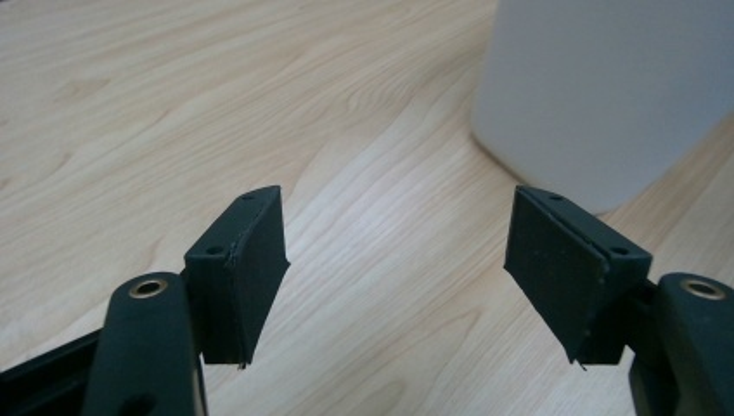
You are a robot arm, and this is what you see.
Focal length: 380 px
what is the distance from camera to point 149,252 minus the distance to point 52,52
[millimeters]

Approx. -106 mm.

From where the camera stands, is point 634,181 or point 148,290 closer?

Point 148,290.

